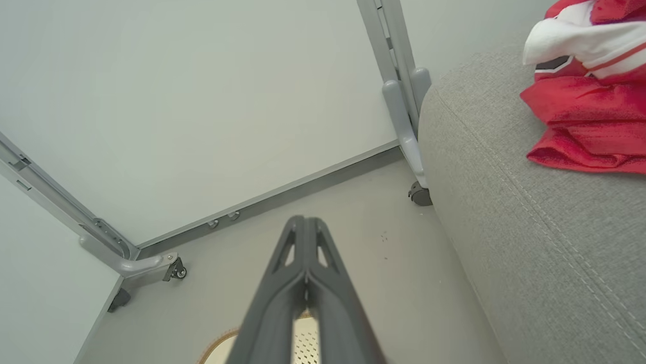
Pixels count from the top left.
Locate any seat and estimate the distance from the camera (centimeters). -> x=558, y=240, 24cm
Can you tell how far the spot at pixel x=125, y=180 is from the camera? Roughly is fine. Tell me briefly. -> The spot at pixel x=125, y=180 sits about 86cm away.
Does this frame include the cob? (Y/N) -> N.
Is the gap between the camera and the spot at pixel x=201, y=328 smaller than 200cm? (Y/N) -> Y.
